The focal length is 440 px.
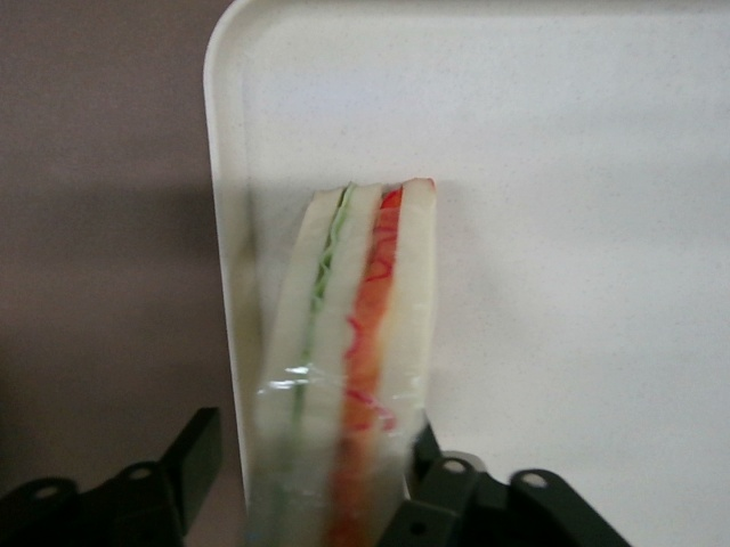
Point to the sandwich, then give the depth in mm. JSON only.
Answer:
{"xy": [348, 365], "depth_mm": 130}

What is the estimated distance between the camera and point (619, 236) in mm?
177

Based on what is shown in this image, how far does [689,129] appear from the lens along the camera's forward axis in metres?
0.165

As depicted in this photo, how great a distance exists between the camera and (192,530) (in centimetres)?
23.1

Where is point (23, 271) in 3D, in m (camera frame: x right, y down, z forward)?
(-0.153, -0.003, 0.195)

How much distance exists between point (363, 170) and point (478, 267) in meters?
0.061

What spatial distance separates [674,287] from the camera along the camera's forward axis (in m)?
0.182

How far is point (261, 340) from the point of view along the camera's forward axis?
0.642ft

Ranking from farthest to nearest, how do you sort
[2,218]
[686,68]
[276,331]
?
[2,218], [686,68], [276,331]

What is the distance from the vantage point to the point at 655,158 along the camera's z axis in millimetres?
169

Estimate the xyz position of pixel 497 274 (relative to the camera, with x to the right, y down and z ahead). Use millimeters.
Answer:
(54, -2, 184)

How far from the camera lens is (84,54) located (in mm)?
169

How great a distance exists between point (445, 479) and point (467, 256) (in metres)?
0.097

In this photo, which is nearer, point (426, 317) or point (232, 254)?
point (426, 317)

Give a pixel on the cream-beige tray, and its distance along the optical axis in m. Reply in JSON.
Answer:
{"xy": [548, 205], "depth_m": 0.175}

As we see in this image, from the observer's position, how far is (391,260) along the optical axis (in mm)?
140

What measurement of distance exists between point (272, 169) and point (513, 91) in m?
0.097

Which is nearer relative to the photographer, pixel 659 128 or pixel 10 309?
pixel 659 128
